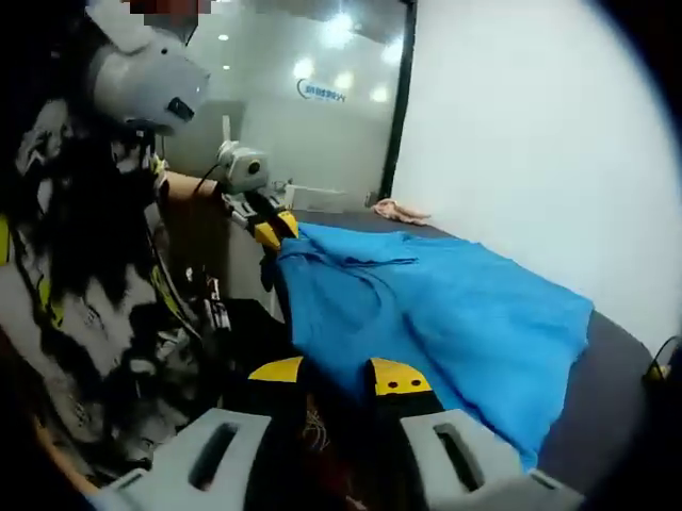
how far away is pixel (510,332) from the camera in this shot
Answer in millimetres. 175
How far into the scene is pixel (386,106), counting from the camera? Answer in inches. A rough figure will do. 40
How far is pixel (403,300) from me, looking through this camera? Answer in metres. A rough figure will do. 0.22
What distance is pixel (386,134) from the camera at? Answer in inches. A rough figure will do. 42
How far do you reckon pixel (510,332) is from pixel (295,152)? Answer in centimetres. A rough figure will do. 103
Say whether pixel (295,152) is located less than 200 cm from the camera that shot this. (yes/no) yes
